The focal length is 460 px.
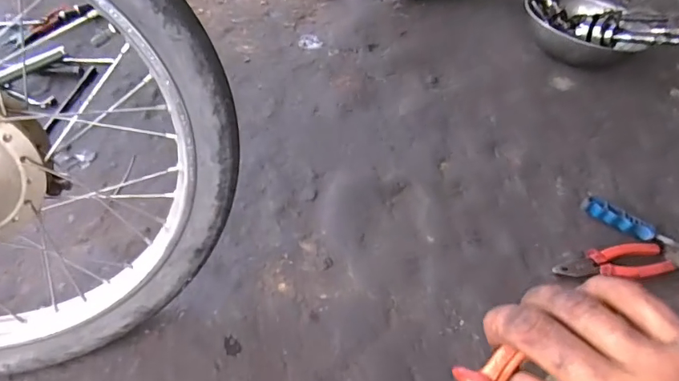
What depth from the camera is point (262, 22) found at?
1070 millimetres

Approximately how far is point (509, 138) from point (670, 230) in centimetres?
28.4

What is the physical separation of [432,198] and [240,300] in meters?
0.354

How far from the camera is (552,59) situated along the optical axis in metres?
1.012

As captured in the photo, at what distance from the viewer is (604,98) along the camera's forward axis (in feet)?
3.135

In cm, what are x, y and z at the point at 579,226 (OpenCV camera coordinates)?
(39.2, 5.7, 78.3)

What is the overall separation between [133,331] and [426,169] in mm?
527

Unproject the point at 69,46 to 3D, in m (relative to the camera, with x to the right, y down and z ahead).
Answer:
(-0.628, -0.334, 1.003)

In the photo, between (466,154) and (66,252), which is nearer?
(66,252)

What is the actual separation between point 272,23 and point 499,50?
52.0 centimetres

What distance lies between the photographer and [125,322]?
0.546 m

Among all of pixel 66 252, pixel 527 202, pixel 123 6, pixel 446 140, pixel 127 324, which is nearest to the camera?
pixel 123 6

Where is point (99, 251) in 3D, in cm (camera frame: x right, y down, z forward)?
(-36.4, 9.2, 66.9)

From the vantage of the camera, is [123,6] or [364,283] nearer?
[123,6]

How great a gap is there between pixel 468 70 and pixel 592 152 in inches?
11.21

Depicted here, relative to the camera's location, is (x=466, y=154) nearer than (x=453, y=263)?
No

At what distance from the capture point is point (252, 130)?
828 mm

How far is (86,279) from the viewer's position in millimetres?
530

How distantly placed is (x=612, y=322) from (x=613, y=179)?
0.712 metres

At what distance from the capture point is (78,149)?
0.786m

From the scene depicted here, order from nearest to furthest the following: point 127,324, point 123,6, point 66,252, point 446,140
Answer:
point 123,6 → point 127,324 → point 66,252 → point 446,140

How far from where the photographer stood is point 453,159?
0.834m

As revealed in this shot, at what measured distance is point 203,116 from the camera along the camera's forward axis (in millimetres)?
451
